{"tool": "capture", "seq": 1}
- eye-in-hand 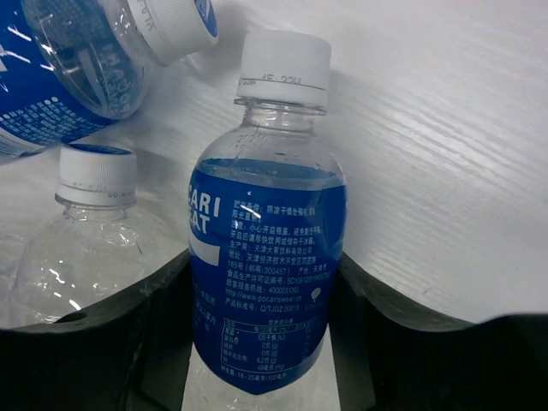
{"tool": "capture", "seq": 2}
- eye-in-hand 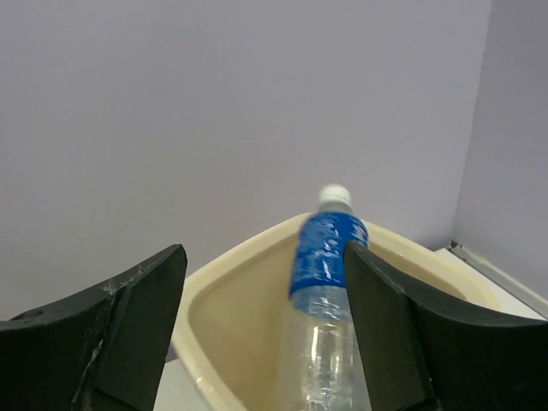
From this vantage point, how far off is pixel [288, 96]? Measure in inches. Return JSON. {"estimate_in": 17.3}
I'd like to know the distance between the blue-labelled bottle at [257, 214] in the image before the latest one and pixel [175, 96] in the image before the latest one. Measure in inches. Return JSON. {"estimate_in": 3.7}
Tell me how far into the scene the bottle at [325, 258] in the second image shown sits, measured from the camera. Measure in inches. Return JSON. {"estimate_in": 9.7}
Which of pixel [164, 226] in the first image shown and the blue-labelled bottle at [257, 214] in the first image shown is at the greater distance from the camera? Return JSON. {"estimate": "pixel [164, 226] in the first image shown"}
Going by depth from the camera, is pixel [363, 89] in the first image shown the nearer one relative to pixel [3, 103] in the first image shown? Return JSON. {"estimate": false}
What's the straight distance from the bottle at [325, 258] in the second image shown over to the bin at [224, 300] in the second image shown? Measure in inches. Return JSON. {"estimate_in": 4.6}
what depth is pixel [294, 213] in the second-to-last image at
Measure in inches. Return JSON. {"estimate_in": 3.9}
